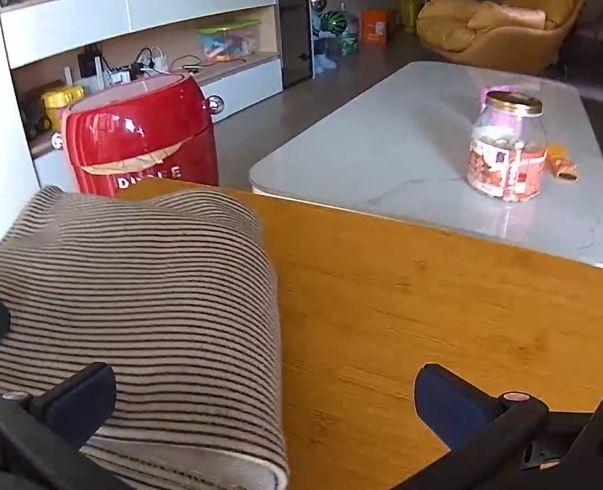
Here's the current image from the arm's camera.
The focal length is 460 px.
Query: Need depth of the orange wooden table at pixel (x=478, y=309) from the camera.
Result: 0.281 metres
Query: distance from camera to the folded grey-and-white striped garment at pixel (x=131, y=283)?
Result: 0.183 metres
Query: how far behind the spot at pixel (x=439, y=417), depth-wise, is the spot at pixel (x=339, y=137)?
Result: 0.781 metres
